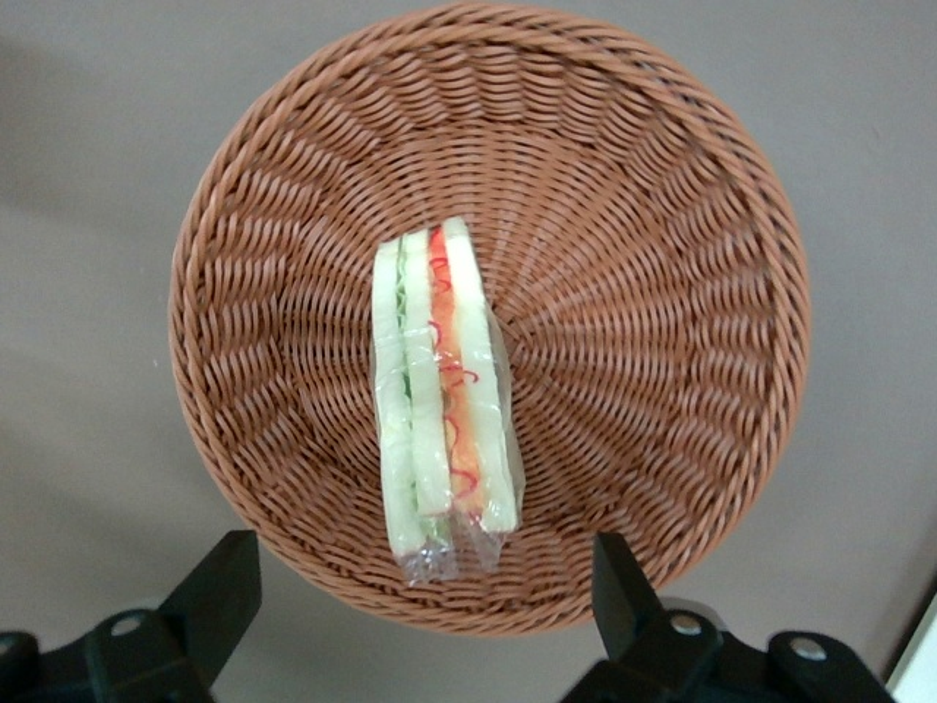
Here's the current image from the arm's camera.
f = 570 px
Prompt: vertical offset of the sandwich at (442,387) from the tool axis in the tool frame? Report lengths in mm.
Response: Go 32 mm up.

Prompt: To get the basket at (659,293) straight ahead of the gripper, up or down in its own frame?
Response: You'd move up.

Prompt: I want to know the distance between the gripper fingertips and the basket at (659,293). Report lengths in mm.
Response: Around 185 mm, I'd say.

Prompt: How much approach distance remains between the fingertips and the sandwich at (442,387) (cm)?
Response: 6.2 cm forward.

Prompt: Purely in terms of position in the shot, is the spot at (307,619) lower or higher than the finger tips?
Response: The spot at (307,619) is lower in the shot.

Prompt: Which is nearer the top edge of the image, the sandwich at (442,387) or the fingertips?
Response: The sandwich at (442,387) is nearer the top of the image than the fingertips.

